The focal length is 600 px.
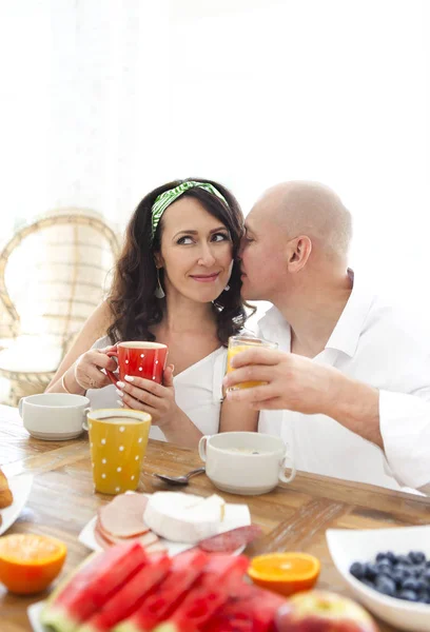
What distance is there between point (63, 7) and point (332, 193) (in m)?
2.71

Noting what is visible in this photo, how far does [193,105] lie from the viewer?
12.0ft

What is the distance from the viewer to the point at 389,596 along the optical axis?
2.14 ft

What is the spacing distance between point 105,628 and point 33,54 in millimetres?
3864

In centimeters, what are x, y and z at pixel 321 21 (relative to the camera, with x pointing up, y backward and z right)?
(156, -317, 57)

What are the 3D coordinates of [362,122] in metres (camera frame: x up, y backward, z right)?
(0.99, -3.06, 0.75)

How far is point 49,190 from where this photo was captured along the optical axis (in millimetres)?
3734

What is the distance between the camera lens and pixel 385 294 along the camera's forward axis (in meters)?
1.69

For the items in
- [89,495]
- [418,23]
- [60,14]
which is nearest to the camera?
[89,495]

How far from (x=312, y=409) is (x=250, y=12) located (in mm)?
2954

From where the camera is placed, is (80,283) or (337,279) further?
(80,283)

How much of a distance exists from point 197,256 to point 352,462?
0.73 metres

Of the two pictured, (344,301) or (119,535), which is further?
(344,301)

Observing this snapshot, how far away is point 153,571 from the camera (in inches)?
24.1

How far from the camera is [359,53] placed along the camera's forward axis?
3.07m

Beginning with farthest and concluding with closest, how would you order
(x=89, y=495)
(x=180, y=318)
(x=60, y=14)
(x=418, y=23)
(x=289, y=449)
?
1. (x=60, y=14)
2. (x=418, y=23)
3. (x=180, y=318)
4. (x=289, y=449)
5. (x=89, y=495)

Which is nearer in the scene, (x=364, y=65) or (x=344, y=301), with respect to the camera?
(x=344, y=301)

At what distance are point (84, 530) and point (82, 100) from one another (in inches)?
130

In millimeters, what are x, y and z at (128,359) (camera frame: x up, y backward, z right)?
(-95, -1301, -189)

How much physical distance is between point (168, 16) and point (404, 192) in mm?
1876

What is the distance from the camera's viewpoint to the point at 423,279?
297 cm

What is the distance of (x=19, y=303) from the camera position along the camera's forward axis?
378 centimetres

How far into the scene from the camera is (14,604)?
68 cm
